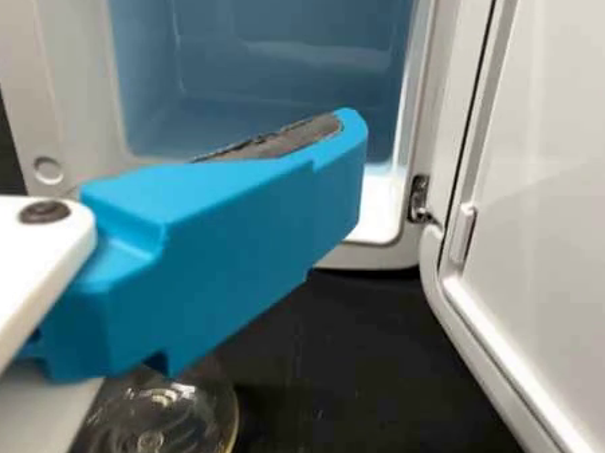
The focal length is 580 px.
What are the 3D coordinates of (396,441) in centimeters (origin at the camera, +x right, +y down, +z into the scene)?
(4.6, 10.4, 28.6)

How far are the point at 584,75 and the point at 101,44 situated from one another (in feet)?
0.995

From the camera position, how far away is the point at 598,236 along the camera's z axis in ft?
0.712

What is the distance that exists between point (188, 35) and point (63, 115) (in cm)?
19.5

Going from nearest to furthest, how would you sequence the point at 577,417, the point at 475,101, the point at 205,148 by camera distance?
the point at 577,417, the point at 475,101, the point at 205,148

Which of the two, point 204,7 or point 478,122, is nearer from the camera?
point 478,122

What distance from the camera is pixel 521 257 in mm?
265

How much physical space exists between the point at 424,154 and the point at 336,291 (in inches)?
4.11

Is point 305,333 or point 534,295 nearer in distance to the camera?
point 534,295

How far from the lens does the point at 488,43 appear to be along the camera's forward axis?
0.260 meters

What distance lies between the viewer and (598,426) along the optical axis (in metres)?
0.230

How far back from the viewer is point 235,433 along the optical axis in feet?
0.926

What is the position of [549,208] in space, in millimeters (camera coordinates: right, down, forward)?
(104, -8, 242)

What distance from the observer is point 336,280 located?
38.2 centimetres

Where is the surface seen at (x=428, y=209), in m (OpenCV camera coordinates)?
(0.073, -0.010, 0.337)

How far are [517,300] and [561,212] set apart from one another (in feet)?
0.181

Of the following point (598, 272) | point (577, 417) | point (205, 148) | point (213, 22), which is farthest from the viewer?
point (213, 22)

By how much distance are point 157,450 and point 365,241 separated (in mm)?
170

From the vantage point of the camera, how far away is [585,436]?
239mm

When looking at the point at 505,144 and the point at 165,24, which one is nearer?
the point at 505,144

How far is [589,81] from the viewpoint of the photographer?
0.212 m

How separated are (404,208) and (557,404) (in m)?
0.144

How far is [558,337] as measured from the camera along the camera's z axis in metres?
0.247
